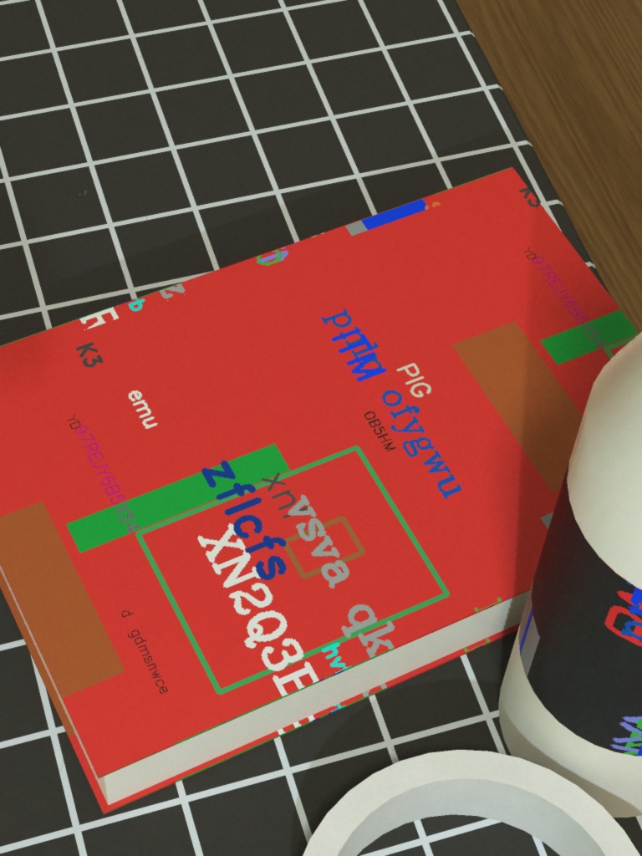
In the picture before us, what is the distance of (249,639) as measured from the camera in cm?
45.8

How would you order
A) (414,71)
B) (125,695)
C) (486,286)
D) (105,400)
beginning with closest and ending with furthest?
(125,695) → (105,400) → (486,286) → (414,71)

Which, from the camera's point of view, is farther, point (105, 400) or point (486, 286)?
point (486, 286)

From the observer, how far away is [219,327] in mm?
518

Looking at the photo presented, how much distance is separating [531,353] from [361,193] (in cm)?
10.2

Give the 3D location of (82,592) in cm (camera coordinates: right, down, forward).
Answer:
(-6.5, 4.5, 46.4)

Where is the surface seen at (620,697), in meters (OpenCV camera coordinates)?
(0.071, 0.064, 0.406)

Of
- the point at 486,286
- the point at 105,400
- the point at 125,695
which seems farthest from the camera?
the point at 486,286

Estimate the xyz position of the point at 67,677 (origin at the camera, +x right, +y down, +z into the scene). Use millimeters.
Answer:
(-67, 65, 449)

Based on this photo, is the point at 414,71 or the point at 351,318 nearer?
the point at 351,318

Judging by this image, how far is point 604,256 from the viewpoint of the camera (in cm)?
144.3

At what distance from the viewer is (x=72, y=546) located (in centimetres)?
47.2

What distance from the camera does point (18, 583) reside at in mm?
464

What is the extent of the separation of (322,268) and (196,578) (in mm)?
117

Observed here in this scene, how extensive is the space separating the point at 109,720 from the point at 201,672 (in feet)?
0.090

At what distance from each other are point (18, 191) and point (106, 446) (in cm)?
12.9

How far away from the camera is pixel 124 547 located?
1.551ft

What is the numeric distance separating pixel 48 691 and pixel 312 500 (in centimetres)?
9.0

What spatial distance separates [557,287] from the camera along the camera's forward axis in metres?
0.534

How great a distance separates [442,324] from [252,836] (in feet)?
0.544

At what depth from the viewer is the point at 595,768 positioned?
439mm

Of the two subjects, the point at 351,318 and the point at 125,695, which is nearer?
the point at 125,695

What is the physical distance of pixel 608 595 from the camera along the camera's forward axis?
378 mm
